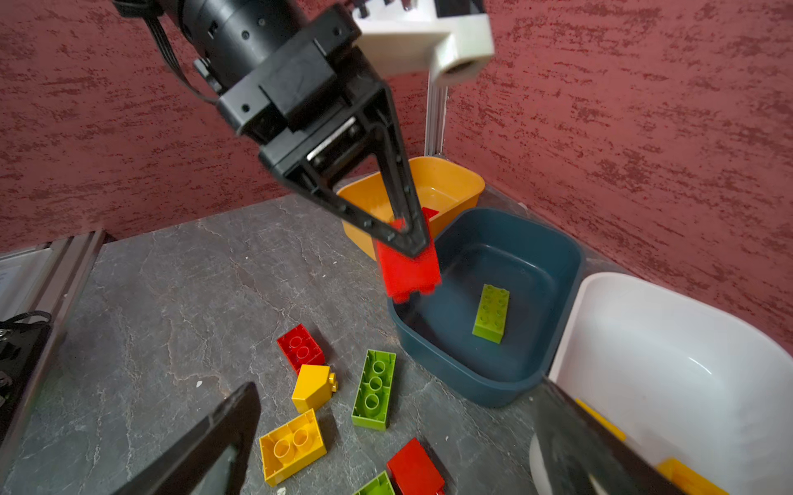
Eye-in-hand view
Query: Sorting the red lego @ (301, 349) and the green lego @ (491, 315) by pixel x in ascending order, which comes first, the green lego @ (491, 315) or the red lego @ (301, 349)?
Result: The red lego
Query: After a 180-degree roll of the camera about its lens axis, is the red lego @ (301, 349) pictured to the right or left of the green lego @ (491, 315)?
Result: Right
